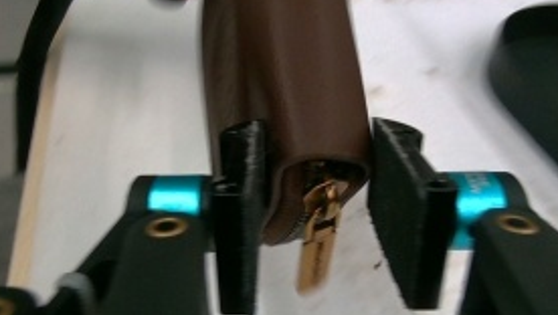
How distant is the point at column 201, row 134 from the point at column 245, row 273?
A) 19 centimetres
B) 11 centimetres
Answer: A
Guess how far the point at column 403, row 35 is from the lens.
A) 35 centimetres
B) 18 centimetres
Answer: A
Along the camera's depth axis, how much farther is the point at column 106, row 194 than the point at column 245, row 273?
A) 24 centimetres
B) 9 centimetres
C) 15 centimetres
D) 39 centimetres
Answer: C
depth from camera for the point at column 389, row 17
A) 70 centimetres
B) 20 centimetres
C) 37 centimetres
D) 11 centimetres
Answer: C
